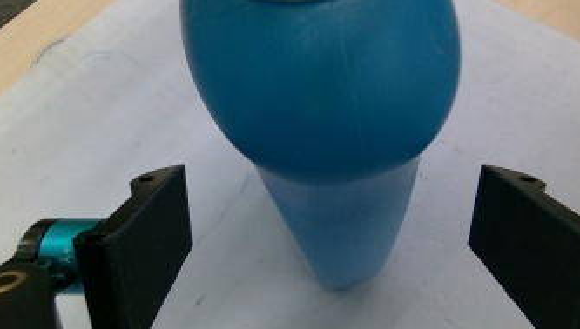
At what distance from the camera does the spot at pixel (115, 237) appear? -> Around 71 mm.
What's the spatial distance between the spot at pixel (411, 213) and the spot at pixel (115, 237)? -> It comes to 179 mm.
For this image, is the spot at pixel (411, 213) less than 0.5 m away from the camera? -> Yes.
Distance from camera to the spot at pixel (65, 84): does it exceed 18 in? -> No.
